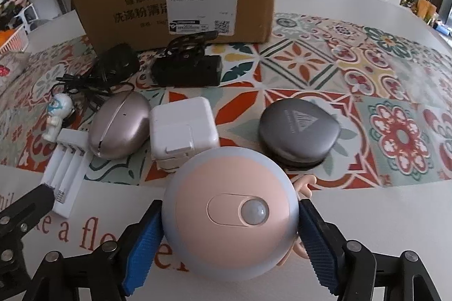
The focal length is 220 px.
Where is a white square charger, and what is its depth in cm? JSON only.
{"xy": [184, 129], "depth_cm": 13.6}
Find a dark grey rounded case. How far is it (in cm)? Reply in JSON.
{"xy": [298, 129], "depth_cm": 13.5}
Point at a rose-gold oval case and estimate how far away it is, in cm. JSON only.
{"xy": [119, 126], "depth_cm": 14.5}
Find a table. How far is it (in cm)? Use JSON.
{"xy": [351, 223], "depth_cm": 12.6}
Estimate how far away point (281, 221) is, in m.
0.095
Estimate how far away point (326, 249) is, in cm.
7.3
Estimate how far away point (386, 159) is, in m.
0.149
